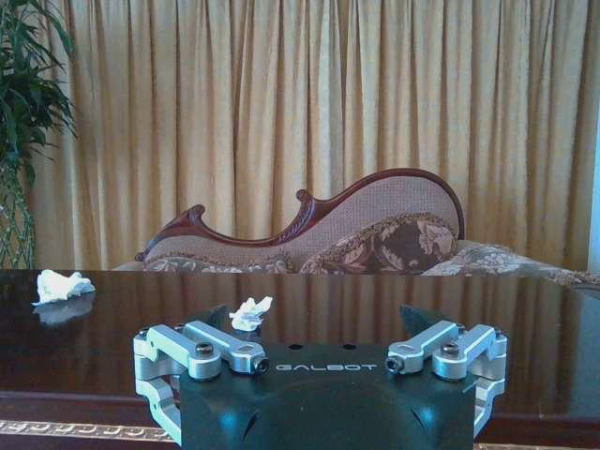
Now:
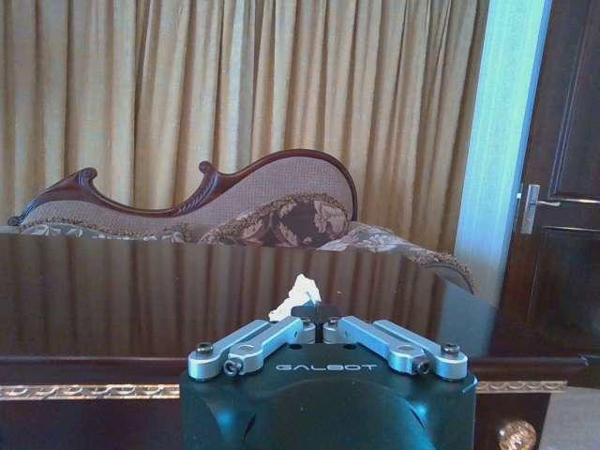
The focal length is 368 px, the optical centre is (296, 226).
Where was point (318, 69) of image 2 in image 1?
[407, 86]
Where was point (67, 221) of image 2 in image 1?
[183, 255]
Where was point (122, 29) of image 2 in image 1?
[220, 77]
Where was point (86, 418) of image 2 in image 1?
out of view
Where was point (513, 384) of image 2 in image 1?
out of view
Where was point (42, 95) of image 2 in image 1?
[157, 144]
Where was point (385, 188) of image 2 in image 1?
[492, 201]
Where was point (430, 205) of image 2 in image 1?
[549, 216]
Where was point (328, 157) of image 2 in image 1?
[427, 173]
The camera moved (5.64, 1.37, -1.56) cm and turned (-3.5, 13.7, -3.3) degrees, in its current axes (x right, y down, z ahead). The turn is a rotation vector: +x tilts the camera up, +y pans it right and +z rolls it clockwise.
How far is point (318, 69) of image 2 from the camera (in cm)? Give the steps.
In image 1: (407, 86)
Lens distortion: small
Corrected for the turn = (407, 86) rotated by (3.5, -13.7, 3.3) degrees = (326, 71)
Parallax in x = 326 − 318 = 8 px, too small to triangulate
Estimated depth ≈ 241.9 cm
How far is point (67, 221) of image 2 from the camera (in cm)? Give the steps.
In image 1: (183, 255)
Lens distortion: small
Corrected for the turn = (183, 255) rotated by (3.5, -13.7, 3.3) degrees = (76, 224)
Parallax in x = 76 − 67 = 9 px, too small to triangulate
Estimated depth ≈ 159.7 cm
